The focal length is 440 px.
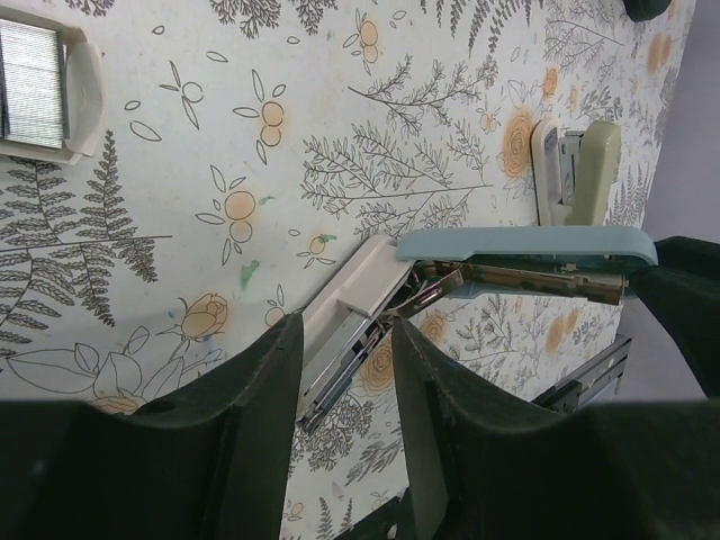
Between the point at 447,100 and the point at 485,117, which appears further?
the point at 485,117

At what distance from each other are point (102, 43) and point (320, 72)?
7.9 cm

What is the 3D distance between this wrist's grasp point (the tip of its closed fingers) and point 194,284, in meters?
0.058

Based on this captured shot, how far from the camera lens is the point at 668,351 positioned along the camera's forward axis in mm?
614

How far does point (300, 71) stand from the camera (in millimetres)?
170

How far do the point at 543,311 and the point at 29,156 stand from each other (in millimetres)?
392

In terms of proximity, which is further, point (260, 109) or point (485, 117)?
point (485, 117)

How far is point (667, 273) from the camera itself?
155 mm

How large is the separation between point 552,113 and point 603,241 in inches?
7.78

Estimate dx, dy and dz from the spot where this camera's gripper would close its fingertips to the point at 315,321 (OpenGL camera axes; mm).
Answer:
(-14, -2, -37)

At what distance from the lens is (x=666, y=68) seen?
0.484 m

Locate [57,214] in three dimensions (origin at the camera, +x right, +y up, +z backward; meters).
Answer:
(-0.085, 0.017, -0.126)

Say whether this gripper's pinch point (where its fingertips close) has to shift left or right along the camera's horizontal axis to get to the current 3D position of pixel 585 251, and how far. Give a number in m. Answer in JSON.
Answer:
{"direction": "right", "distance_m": 0.089}

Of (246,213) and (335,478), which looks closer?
(246,213)

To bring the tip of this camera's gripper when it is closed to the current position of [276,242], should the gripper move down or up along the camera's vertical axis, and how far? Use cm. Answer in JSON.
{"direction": "up", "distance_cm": 3.1}

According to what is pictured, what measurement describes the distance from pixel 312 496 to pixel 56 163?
19.7 cm

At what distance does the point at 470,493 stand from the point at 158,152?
0.435 ft

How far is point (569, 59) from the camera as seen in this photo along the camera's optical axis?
32.0 centimetres

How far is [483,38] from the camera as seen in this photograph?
0.798ft

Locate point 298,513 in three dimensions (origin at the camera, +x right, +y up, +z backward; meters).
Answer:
(-0.028, -0.126, -0.230)

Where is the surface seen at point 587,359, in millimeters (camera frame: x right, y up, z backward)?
(289, -104, -536)

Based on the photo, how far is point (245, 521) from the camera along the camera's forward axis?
0.075m

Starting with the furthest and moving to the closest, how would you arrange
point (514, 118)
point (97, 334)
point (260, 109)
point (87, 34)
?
point (514, 118) → point (260, 109) → point (97, 334) → point (87, 34)

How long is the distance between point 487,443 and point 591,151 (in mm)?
289

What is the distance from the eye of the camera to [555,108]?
0.323m

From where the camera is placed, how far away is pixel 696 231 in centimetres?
55.9

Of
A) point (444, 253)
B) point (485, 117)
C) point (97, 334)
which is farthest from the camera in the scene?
point (485, 117)
